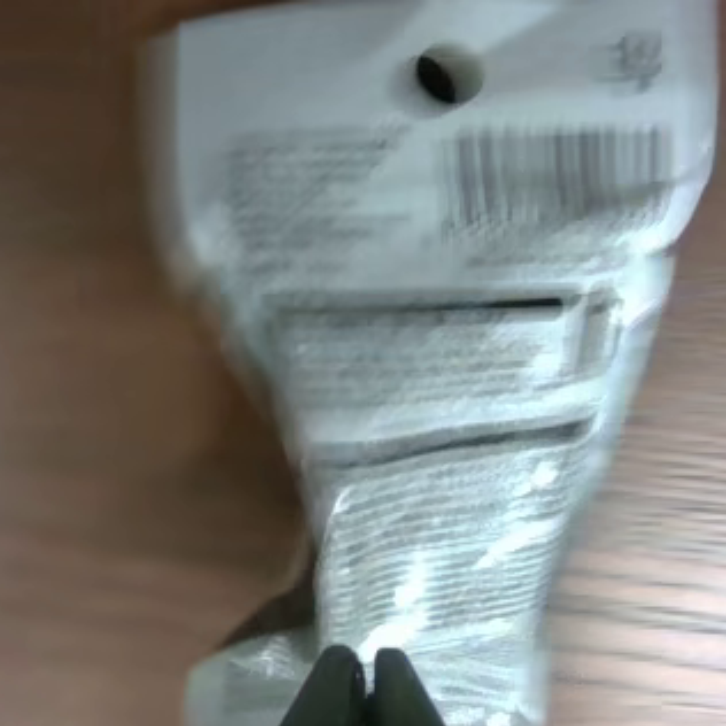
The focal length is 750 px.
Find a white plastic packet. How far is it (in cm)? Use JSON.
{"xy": [430, 159], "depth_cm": 11.6}
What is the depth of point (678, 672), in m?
0.164
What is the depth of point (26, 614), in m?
0.172
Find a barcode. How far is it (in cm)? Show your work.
Location: (529, 180)
Edge pixels: (447, 180), (670, 175)
Apparent size = √((670 − 447)² + (180 − 175)²) = 223 px
Physical size ≈ 3.4 cm
Depth = focal length × physical size ÷ apparent size = 750 × 3.4 ÷ 223 = 11.4 cm
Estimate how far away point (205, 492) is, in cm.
15.4
